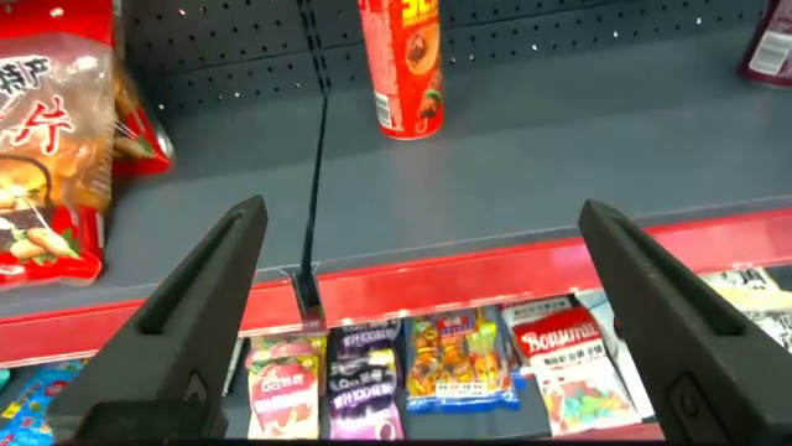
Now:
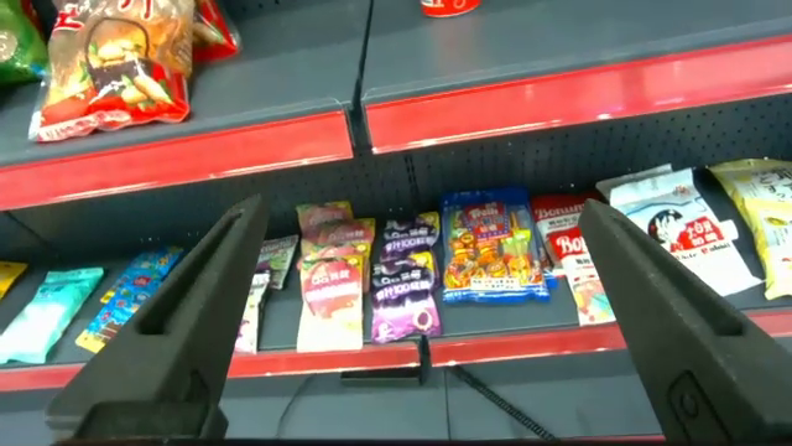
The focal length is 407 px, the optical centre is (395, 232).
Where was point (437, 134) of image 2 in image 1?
[398, 305]
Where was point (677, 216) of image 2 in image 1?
hidden
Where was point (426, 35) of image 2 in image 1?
[386, 163]
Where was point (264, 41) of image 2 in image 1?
[202, 151]
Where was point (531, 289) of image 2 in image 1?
[500, 394]
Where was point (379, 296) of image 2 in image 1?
[337, 403]
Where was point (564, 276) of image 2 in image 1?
[533, 376]
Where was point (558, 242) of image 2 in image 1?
[525, 339]
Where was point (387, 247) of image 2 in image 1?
[346, 341]
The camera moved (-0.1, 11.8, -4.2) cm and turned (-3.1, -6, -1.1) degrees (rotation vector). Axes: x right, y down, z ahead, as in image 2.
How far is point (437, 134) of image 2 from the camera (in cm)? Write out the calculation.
Same point in image 1: (398, 305)
Lens distortion: small
Without the rotation = (398, 305) rotated by (3.1, 6, 1.1) degrees = (439, 283)
Parallax in y = 283 - 134 = 149 px
Pixels from centre = 283 - 232 = 51 px
Depth = (focal length * move down - pixels from centre * move ahead) / parallax = (407 * 11.8 - 51 * (-4.2)) / 149 = (4802.6 - (-214.2)) / 149 = 5016.8 / 149 = 33.7 cm
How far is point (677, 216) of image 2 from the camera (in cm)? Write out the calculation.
Same point in image 1: hidden, so can't triangulate
Estimated depth ≈ 63.5 cm
